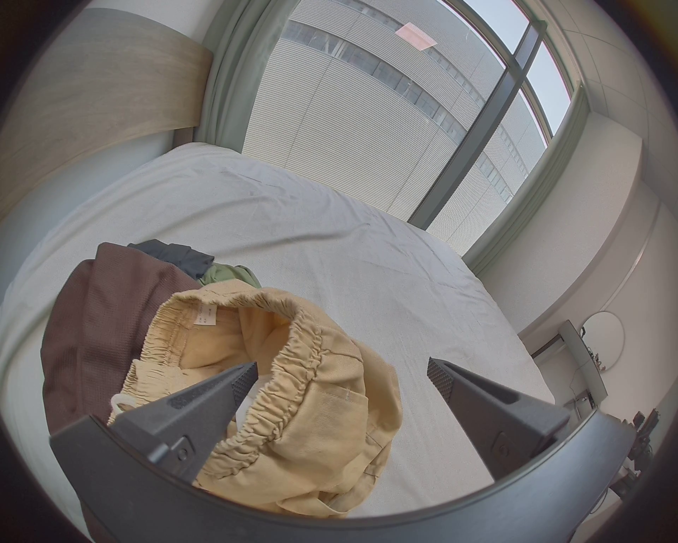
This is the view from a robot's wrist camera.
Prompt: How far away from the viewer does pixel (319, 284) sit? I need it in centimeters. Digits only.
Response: 36.9

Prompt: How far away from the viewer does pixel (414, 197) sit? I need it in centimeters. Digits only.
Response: 129.3

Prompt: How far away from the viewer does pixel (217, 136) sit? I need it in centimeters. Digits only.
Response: 68.0

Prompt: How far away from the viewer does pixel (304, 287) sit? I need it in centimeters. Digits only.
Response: 34.5

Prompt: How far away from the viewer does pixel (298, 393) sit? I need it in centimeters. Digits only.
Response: 8.6

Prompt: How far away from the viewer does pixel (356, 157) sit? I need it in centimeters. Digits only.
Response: 102.3

